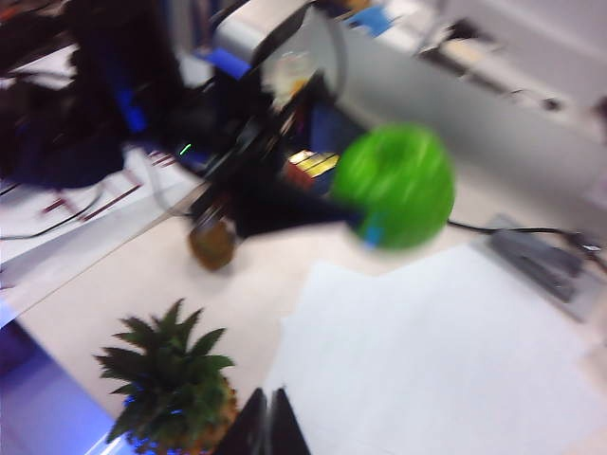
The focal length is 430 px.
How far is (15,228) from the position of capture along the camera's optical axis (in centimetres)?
57.5

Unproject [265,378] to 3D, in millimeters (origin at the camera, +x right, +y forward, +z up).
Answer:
(-51, 505, -178)

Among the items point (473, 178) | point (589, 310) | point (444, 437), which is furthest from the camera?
point (473, 178)

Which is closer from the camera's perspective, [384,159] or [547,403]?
[384,159]

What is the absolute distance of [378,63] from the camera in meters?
0.708

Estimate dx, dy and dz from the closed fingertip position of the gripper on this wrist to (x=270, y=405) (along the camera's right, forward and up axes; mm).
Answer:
(-34, 394, -166)

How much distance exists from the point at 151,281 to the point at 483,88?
539mm

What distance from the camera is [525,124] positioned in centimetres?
62.1

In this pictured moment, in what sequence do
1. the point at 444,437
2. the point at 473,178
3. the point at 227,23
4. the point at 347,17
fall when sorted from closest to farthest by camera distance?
1. the point at 227,23
2. the point at 444,437
3. the point at 473,178
4. the point at 347,17

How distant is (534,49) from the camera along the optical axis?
0.680 metres

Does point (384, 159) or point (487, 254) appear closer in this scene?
point (384, 159)

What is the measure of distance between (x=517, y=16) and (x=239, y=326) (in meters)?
0.632

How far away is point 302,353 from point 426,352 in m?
0.157

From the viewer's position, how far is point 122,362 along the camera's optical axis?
31.0 centimetres

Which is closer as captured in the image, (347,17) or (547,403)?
(547,403)

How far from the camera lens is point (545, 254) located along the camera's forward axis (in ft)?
1.974

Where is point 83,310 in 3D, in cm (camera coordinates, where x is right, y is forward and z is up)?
(-28.0, 53.9, -10.5)

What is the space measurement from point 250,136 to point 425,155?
116 millimetres

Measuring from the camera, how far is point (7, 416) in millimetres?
1143

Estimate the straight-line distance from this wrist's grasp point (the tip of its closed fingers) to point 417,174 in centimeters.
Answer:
18.3

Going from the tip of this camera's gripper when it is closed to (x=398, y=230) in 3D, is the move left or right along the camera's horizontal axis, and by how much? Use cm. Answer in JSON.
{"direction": "right", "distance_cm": 6.2}

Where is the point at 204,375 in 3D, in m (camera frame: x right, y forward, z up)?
(-0.085, 0.353, -0.122)

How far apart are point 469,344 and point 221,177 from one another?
0.436m

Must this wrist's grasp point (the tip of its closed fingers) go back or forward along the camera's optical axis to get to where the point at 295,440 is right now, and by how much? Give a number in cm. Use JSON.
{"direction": "back", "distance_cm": 1.8}

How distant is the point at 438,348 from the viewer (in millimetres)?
547

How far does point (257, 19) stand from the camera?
0.226 meters
